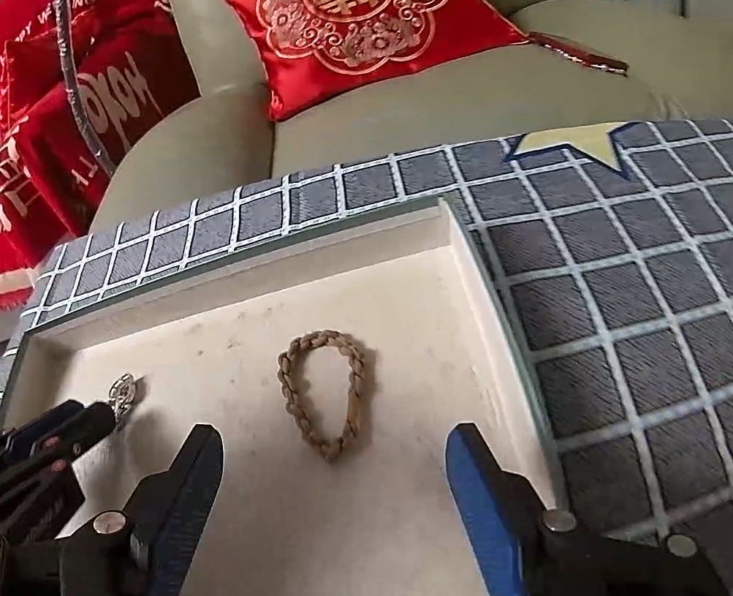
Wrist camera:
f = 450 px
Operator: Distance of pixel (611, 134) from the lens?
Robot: ~27.2 centimetres
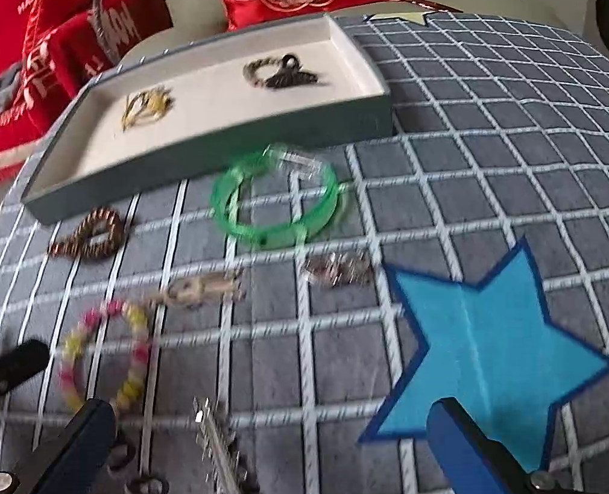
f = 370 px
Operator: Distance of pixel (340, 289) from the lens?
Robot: ~18.0 centimetres
